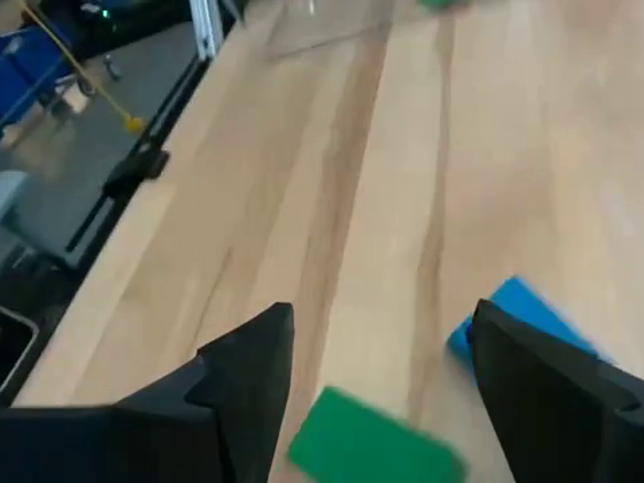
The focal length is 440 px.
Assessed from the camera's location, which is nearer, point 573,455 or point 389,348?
point 573,455

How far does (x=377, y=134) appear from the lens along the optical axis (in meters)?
0.252

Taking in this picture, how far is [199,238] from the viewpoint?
10.38 inches

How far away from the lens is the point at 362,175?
0.236 meters

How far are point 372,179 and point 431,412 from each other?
0.125 meters

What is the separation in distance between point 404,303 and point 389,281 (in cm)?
1.4

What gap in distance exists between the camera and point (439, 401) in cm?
14.9

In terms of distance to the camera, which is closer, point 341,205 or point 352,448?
point 352,448

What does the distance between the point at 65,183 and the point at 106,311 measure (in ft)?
8.391

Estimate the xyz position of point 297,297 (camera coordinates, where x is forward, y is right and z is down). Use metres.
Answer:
(0.205, -0.011, 0.026)

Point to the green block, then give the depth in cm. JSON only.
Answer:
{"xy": [370, 436], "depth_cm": 13.7}

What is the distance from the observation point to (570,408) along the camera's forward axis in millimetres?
65

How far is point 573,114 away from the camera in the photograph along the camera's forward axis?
0.199 m

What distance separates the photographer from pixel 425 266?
0.185 m

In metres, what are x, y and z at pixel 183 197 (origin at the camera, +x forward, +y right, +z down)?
(0.298, -0.093, -0.029)

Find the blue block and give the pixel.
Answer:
(525, 315)

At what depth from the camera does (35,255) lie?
274 millimetres

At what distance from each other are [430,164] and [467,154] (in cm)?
1.9
